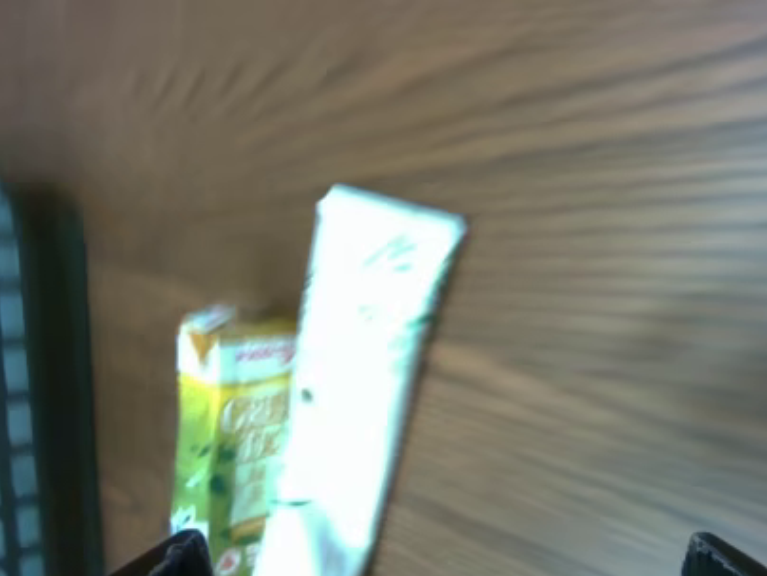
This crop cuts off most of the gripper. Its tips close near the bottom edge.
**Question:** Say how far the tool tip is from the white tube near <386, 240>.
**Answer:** 17.8 centimeters

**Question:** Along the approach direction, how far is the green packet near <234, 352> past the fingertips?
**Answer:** 17.5 centimeters

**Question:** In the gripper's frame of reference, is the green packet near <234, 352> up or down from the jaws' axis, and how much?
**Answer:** 4.8 centimeters down

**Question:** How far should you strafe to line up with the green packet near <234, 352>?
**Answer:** 9.4 centimeters to the left

